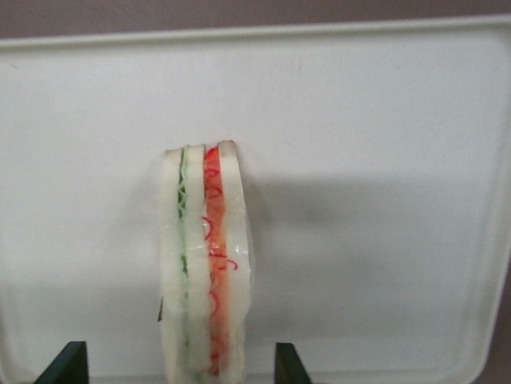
The up/down offset of the tray at pixel [361, 191] from the tool axis, in the gripper's own frame, is 66 mm up.
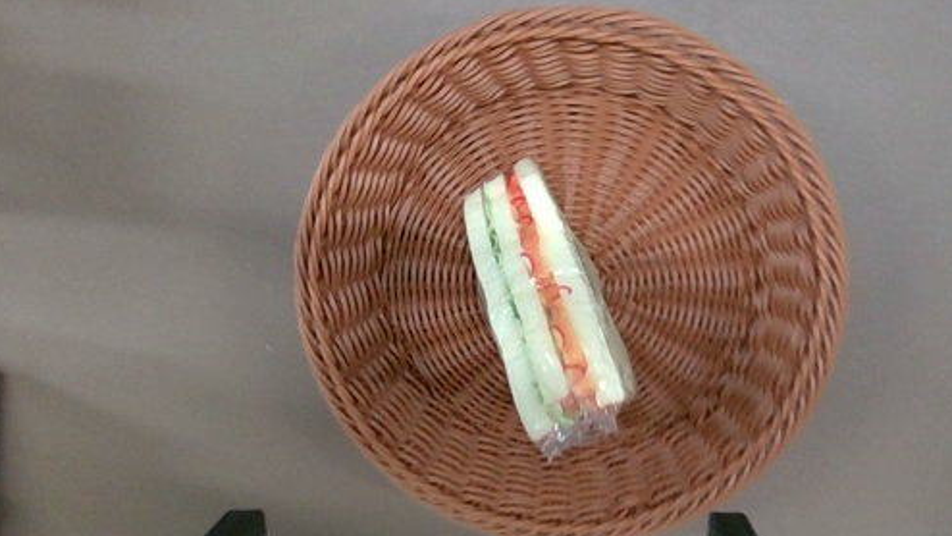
The up/down offset of the sandwich from the tool axis, in the gripper's own frame, is 7 mm up.
